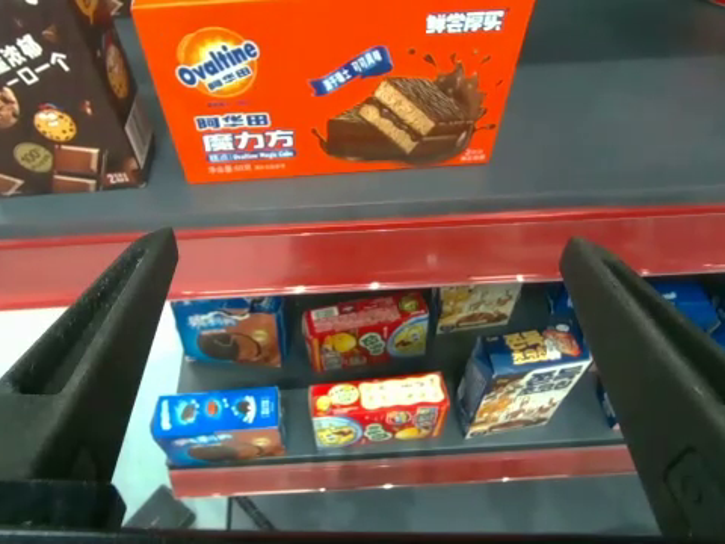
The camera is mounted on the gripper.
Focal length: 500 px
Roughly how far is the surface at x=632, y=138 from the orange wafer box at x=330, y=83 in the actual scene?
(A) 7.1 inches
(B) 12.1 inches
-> A
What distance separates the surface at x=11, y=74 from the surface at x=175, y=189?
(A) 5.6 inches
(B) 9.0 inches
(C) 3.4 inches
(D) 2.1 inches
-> C
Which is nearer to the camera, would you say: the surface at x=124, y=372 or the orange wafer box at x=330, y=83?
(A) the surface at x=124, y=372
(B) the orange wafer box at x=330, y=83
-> A
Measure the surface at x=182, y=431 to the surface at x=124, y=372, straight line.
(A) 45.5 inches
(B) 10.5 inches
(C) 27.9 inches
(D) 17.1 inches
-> D
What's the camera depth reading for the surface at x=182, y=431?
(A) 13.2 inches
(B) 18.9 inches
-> B
